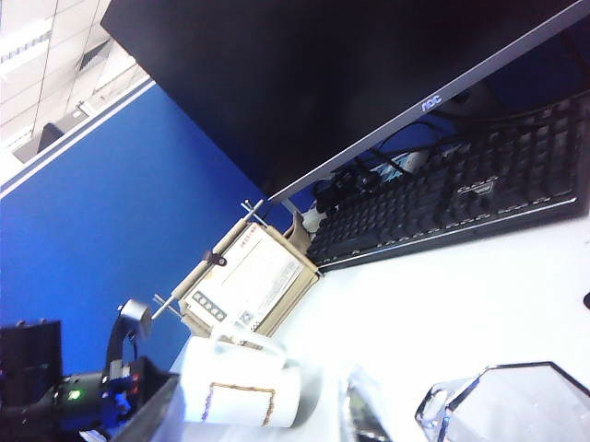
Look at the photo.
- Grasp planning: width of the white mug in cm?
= 12.5
